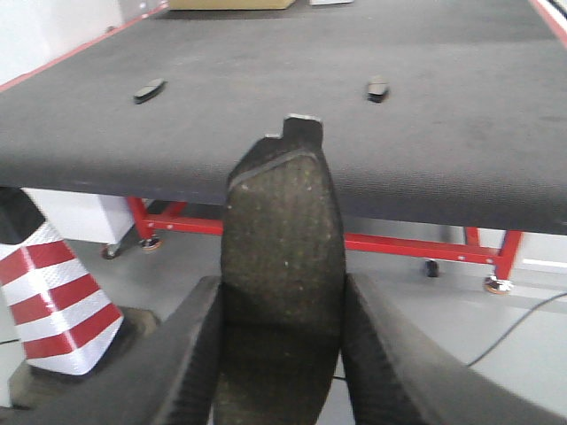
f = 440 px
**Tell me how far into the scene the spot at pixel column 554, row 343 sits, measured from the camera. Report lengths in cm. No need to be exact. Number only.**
137

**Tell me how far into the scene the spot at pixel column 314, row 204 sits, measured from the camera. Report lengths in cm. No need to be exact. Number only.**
12

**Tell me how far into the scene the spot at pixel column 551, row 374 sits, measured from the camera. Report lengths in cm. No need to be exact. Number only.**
129

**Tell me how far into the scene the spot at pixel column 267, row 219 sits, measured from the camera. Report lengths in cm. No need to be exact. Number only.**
12

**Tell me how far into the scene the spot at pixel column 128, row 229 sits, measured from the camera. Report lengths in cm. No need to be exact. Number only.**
177

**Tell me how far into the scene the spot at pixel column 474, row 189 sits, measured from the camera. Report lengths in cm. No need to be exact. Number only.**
60

